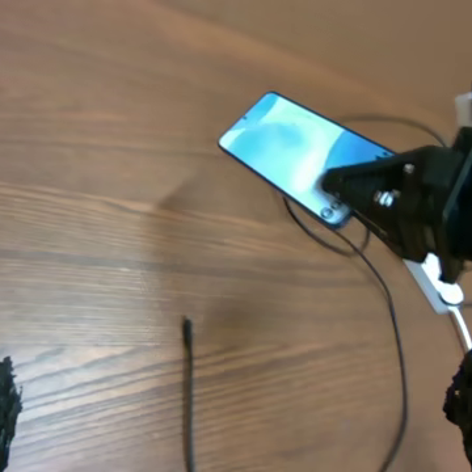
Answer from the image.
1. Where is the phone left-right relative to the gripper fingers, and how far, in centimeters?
right: 5.2 cm
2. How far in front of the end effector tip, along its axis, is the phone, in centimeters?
28.9 cm
